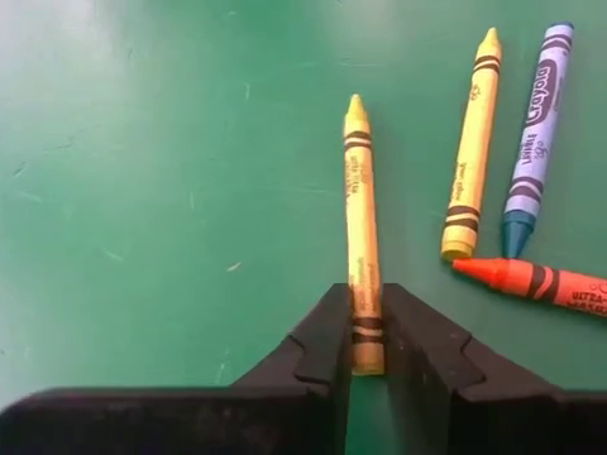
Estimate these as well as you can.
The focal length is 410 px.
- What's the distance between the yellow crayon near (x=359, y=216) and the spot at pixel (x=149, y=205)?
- approximately 7.2 cm
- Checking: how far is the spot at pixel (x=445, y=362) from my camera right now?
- approximately 6.4 cm
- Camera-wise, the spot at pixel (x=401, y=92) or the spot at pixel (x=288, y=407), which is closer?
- the spot at pixel (x=288, y=407)
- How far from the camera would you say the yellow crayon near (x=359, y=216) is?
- approximately 11.6 cm
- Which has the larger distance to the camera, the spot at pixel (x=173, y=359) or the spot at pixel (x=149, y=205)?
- the spot at pixel (x=149, y=205)
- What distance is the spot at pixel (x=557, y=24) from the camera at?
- approximately 13.1 cm
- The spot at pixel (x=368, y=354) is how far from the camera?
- approximately 10.0 cm
